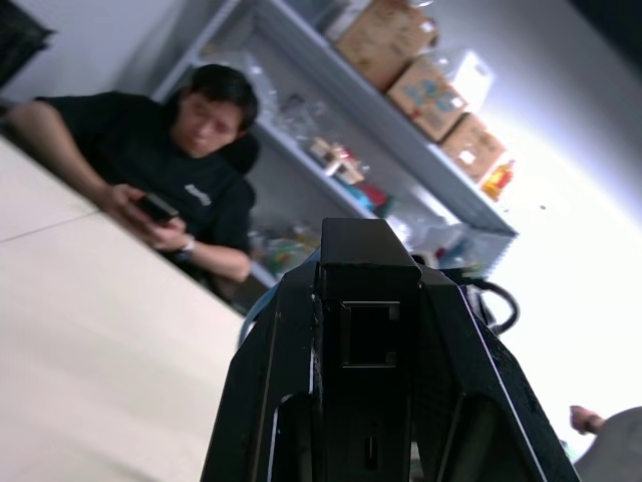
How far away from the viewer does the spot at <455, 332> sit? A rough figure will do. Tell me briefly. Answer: Roughly 0.07 m from the viewpoint.
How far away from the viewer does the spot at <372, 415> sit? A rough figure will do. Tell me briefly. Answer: Roughly 0.08 m from the viewpoint.
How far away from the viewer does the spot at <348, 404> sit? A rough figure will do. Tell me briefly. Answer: Roughly 0.08 m from the viewpoint.
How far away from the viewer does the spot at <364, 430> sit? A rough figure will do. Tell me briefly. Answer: Roughly 0.08 m from the viewpoint.
